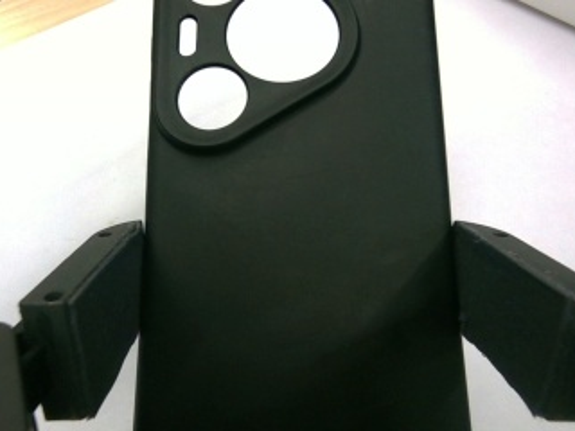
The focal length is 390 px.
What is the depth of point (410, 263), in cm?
8.5
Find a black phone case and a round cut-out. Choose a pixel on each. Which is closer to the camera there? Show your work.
Black phone case: at (299, 336), depth ≈ 8.2 cm
Round cut-out: at (284, 35), depth ≈ 27.5 cm
Comparison: 8.2 < 27.5
Closer to the camera: black phone case
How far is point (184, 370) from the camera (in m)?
0.081
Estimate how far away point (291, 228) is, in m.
0.084
